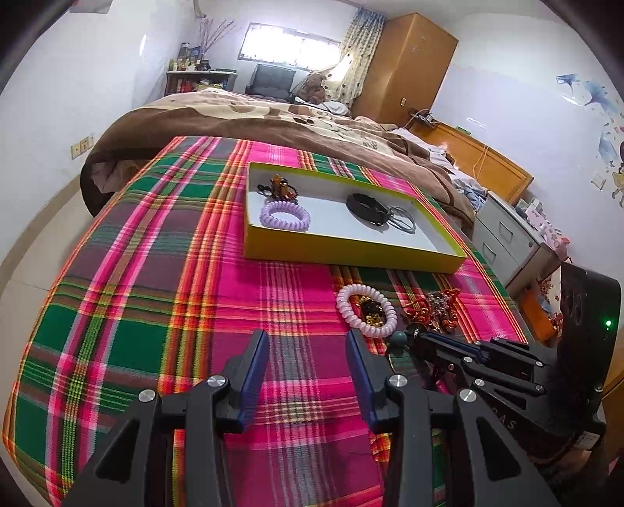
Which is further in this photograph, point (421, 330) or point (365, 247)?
point (365, 247)

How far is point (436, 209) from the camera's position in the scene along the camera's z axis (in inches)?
18.94

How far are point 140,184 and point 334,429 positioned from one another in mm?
322

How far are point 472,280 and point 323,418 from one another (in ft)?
1.02

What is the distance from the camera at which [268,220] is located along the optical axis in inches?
9.31

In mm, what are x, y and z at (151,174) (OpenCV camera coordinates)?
(-213, -132, 251)

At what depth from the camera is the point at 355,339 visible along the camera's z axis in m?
0.11

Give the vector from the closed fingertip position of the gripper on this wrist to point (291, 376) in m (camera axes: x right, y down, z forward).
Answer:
(-0.011, 0.030, 0.010)

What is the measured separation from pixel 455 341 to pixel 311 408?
0.12m

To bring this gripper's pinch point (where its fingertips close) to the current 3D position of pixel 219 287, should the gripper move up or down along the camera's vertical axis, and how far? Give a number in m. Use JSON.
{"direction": "up", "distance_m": 0.024}

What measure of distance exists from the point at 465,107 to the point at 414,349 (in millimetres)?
2374

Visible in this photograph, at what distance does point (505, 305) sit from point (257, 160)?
487mm

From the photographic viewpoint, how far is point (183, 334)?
0.14m

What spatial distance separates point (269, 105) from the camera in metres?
1.15

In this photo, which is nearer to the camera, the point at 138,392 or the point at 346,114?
the point at 138,392

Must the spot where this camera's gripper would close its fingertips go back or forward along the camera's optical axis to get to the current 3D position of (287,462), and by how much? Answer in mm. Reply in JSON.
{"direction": "back", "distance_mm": 31}

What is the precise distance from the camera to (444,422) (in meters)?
0.06

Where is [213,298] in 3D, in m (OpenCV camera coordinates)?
(-0.069, 0.019, 0.163)

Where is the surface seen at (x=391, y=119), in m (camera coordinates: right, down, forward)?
(0.831, -1.546, 1.955)

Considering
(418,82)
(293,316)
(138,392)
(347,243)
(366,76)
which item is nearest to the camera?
(138,392)

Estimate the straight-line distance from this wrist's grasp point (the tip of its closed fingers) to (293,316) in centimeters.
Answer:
4.6

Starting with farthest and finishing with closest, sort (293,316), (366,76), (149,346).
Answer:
(366,76) → (293,316) → (149,346)

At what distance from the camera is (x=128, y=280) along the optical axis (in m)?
0.14

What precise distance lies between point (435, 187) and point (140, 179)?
108.5cm

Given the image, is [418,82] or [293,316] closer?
[293,316]

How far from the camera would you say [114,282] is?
5.43 inches

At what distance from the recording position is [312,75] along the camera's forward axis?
2.07m
